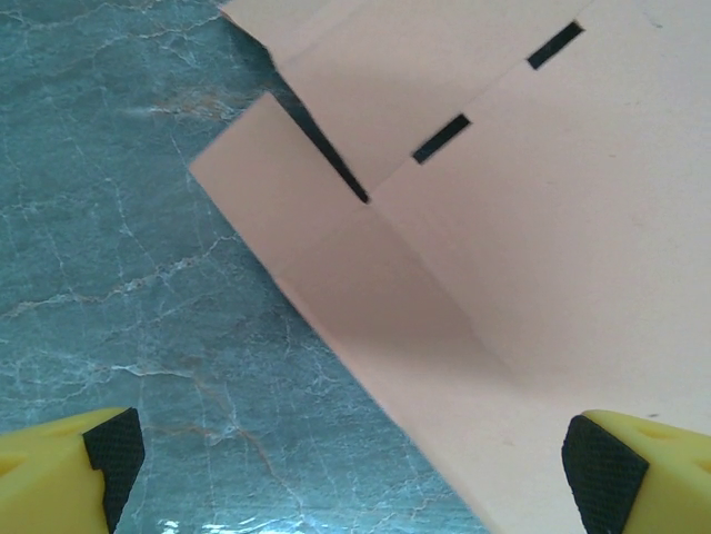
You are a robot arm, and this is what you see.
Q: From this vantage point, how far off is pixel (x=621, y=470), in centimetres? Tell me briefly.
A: Approximately 7.6 cm.
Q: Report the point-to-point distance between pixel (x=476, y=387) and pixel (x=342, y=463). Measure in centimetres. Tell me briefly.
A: 5.0 cm or so.
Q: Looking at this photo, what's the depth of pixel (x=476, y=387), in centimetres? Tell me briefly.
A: I'd estimate 14.2 cm.
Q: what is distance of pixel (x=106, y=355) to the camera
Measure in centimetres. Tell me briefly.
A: Pixel (x=106, y=355) sits about 13.2 cm away.
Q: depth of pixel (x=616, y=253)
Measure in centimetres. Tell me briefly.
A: Maybe 14.7 cm.
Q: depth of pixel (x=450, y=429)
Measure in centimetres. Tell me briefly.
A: About 14.2 cm.
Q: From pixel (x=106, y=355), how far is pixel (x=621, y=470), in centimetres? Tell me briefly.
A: It comes to 13.5 cm.
